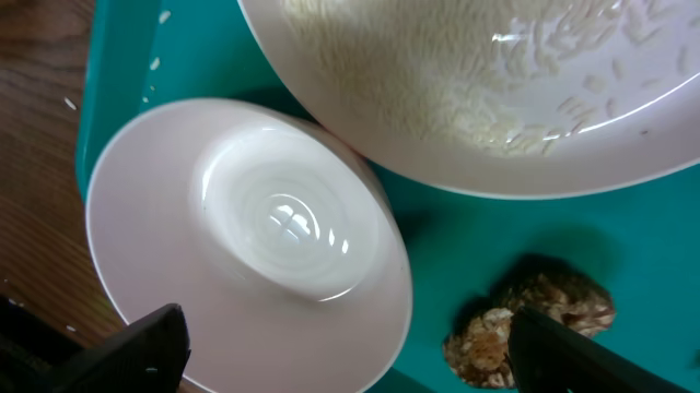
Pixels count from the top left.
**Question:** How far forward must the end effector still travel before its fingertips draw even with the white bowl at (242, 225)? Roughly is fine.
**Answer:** 7 centimetres.

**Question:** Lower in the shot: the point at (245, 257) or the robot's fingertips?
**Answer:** The robot's fingertips.

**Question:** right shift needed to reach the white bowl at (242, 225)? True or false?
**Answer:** False.

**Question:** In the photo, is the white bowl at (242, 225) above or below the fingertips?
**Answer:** Above.

